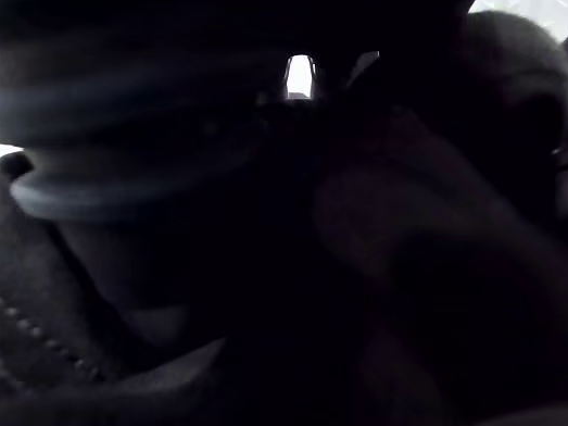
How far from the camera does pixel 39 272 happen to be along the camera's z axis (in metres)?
0.06

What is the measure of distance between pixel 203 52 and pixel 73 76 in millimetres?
19

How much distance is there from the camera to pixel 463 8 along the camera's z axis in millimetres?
75

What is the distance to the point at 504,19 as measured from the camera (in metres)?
0.08

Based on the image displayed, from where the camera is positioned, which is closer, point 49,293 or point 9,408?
point 9,408

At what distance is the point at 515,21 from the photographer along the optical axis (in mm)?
81

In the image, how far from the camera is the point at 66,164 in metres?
0.05

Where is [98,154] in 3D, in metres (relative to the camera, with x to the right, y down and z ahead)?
(-0.029, -0.009, 0.052)

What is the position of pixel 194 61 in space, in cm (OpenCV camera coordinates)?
(-1.3, -2.2, 4.9)

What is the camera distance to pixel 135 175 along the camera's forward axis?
0.175 ft

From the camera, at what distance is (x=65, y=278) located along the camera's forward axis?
6.0 cm

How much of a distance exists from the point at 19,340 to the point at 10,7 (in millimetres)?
47

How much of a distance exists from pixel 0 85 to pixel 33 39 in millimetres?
11

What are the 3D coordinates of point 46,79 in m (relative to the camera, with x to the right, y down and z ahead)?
(-0.034, -0.019, 0.047)

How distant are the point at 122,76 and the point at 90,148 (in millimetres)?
12

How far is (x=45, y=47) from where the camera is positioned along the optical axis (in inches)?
1.73

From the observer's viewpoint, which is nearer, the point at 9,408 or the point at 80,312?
the point at 9,408

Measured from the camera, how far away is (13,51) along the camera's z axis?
4.4 centimetres

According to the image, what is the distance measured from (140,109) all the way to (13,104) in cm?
1.9
